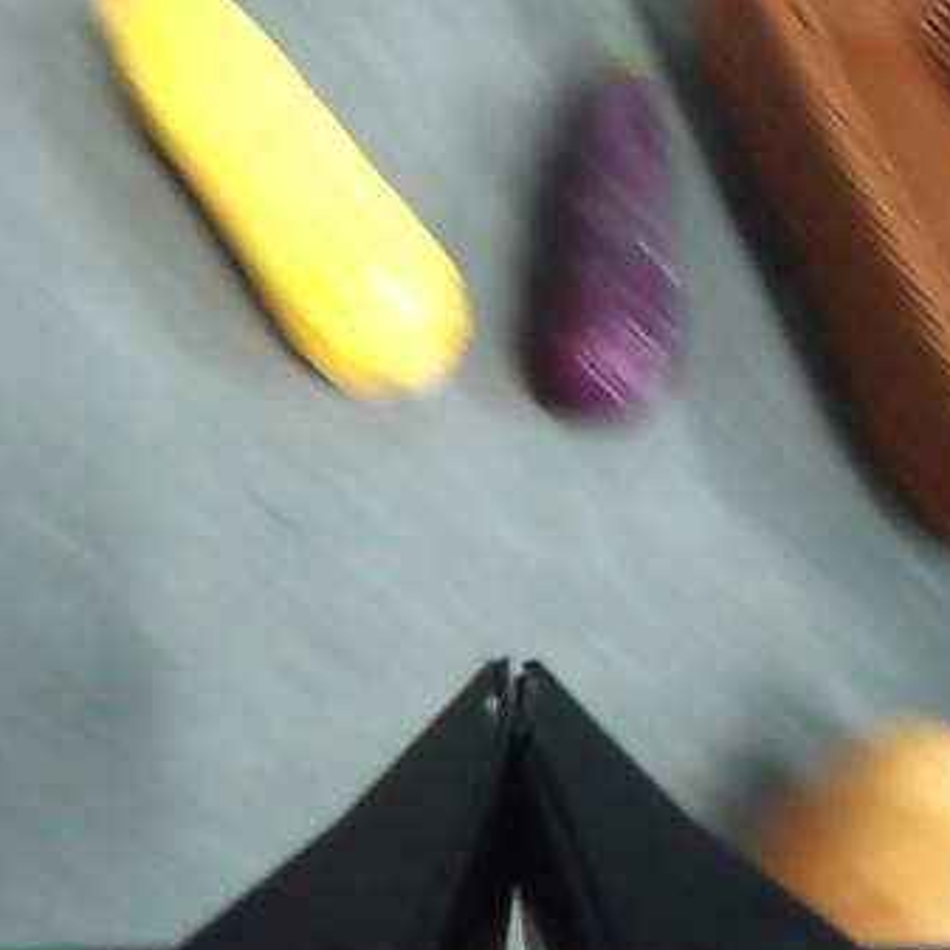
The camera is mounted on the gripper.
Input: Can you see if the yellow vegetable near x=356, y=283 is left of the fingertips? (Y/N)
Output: Y.
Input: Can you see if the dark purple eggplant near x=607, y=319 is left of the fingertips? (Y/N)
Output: N.
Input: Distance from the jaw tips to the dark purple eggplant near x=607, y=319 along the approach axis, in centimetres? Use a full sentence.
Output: Counting only the direction the gripper points, the dark purple eggplant near x=607, y=319 is ahead of the jaw tips by 22.3 cm.
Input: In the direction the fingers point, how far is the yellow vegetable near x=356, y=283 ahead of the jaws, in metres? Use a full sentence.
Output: Along where the gripper points, the separation between its tips and the yellow vegetable near x=356, y=283 is 0.187 m.
